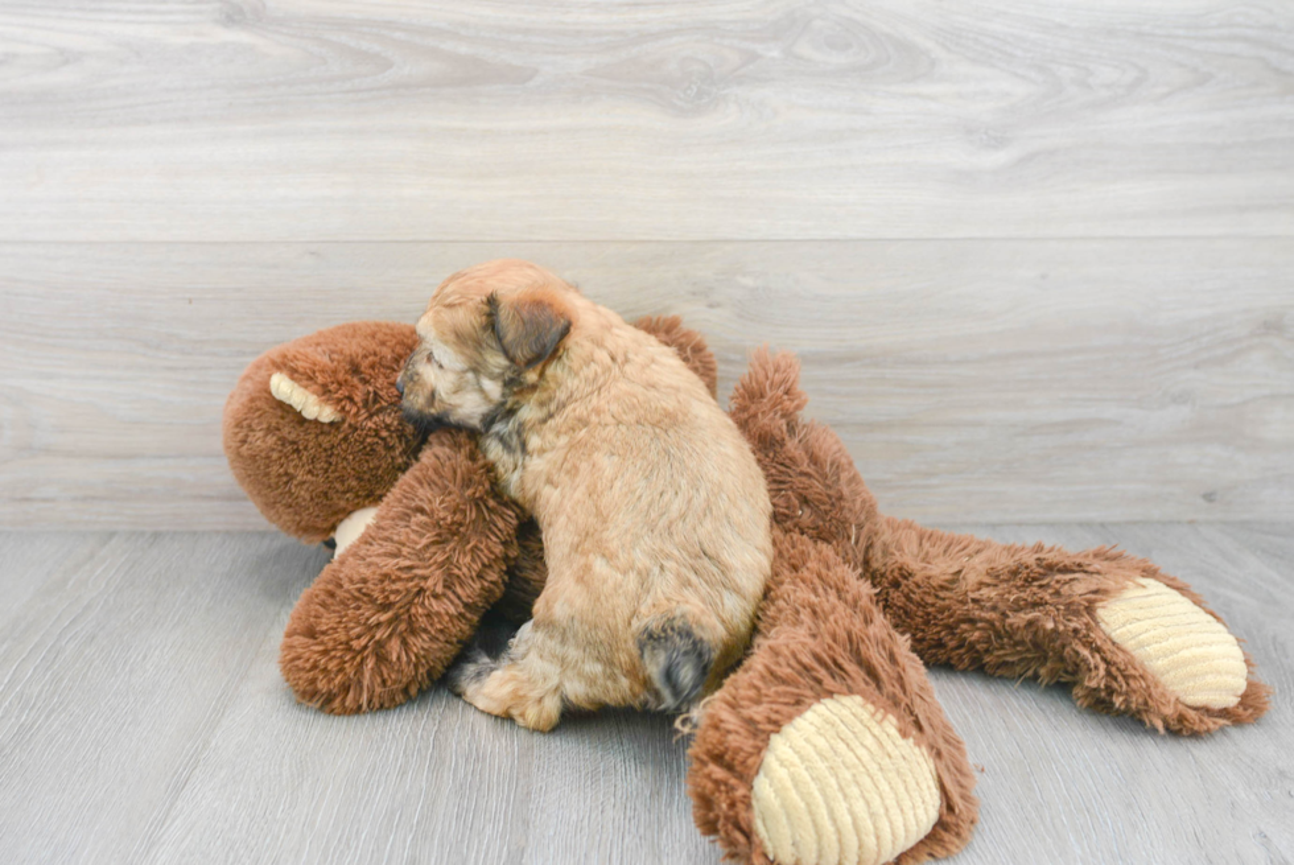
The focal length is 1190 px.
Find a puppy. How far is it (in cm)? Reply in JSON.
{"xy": [597, 494], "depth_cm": 60.6}
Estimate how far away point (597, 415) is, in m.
0.621
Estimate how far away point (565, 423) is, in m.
0.628
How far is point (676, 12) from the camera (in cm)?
76.4
